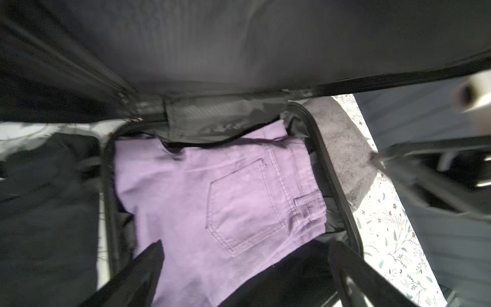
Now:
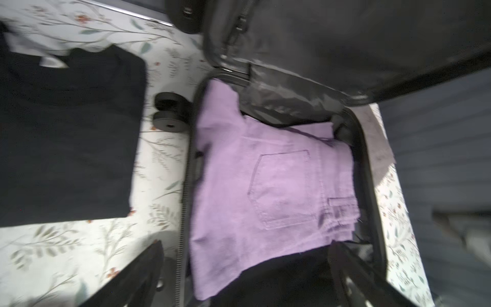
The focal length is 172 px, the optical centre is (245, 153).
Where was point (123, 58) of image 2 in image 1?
[67, 144]
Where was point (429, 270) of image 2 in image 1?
[436, 264]
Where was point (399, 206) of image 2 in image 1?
[394, 206]
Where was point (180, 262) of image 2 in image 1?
out of view
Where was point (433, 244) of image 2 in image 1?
[436, 238]
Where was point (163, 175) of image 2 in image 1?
hidden
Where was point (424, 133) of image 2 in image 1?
[409, 125]
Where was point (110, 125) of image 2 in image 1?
[63, 221]
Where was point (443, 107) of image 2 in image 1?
[422, 97]
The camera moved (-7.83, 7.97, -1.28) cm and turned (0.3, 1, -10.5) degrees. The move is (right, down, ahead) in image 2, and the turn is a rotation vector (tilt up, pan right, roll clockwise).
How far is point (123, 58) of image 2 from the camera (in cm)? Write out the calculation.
In image 1: (67, 144)
Lens distortion: small, but non-square pixels can throw off triangulation
Estimated depth ≈ 27.6 cm
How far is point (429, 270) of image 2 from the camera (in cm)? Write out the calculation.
In image 1: (436, 264)
Lens distortion: small, but non-square pixels can throw off triangulation
Estimated depth ≈ 57.4 cm
